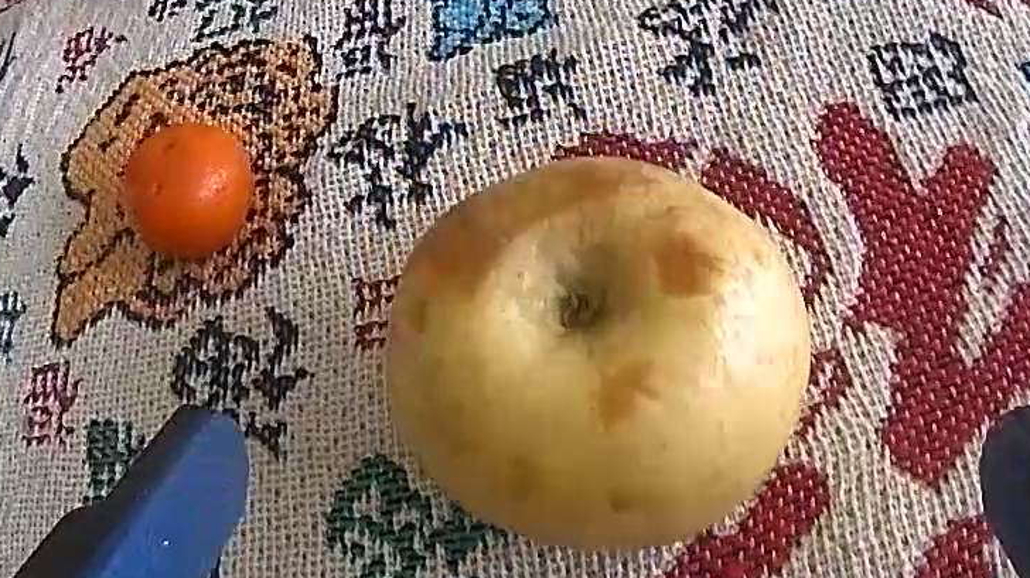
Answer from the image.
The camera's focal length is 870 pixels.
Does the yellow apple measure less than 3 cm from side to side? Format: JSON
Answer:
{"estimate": false}
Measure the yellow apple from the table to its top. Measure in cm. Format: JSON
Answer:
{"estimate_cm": 5.1}
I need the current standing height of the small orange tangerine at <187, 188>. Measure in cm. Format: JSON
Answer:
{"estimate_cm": 2.4}
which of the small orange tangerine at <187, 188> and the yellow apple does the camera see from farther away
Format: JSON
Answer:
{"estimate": "small orange tangerine"}
